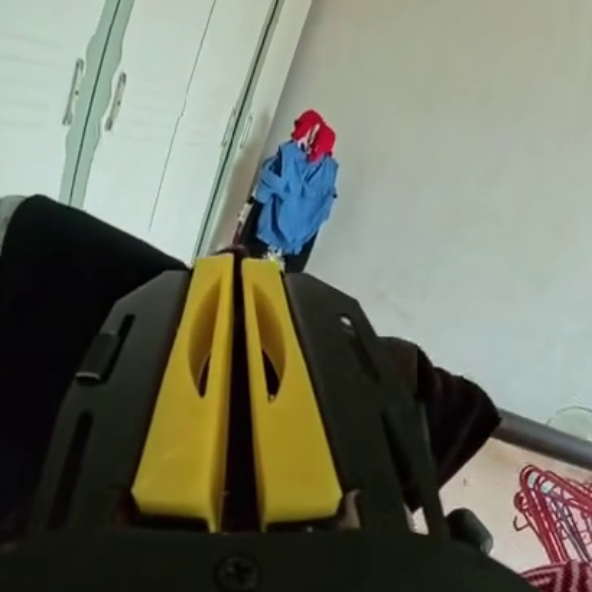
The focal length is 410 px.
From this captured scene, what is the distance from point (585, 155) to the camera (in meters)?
1.845

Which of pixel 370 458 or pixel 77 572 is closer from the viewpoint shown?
pixel 77 572

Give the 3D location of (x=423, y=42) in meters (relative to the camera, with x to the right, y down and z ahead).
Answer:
(0.740, -1.354, 1.921)

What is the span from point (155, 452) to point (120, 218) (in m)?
1.477

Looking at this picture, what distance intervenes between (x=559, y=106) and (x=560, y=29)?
0.450 metres

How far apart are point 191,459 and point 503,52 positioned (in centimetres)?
248.9

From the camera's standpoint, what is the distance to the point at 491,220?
207.7 centimetres

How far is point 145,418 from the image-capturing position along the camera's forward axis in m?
0.073

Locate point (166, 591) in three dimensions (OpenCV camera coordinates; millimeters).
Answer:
(-16, 41, 46)

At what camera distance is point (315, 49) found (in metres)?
2.080

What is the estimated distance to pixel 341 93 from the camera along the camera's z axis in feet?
6.922

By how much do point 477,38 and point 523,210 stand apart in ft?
3.144

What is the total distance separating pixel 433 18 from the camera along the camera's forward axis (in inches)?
73.61

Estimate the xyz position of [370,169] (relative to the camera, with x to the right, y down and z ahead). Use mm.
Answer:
(424, -690, 2184)

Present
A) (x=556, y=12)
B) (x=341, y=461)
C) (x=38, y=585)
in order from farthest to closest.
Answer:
(x=556, y=12) > (x=341, y=461) > (x=38, y=585)

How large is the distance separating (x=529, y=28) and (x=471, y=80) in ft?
1.586

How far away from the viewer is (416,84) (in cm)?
199.6

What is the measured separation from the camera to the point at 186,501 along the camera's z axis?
0.205 feet

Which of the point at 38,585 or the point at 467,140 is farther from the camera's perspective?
the point at 467,140

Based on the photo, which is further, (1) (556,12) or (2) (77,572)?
(1) (556,12)

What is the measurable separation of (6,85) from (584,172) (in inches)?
99.97

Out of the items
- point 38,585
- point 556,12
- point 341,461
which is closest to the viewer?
point 38,585

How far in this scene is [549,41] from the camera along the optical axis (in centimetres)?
174.1
